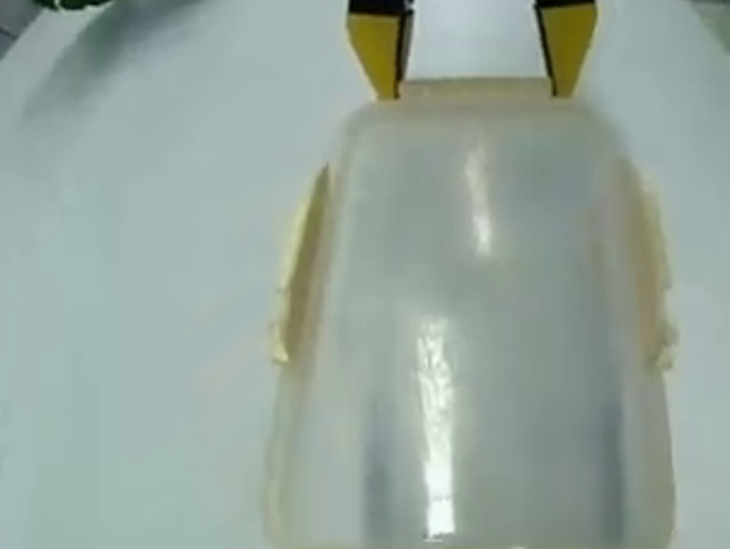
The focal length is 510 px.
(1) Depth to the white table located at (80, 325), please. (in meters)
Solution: 0.317 m.
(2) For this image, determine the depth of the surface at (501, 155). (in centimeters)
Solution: 21.2 cm.
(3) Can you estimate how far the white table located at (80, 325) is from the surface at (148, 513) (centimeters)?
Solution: 14.8 cm.
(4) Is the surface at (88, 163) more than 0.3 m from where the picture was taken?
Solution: Yep.
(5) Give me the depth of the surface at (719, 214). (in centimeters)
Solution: 23.6 cm.
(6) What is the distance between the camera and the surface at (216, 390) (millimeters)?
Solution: 258 mm.
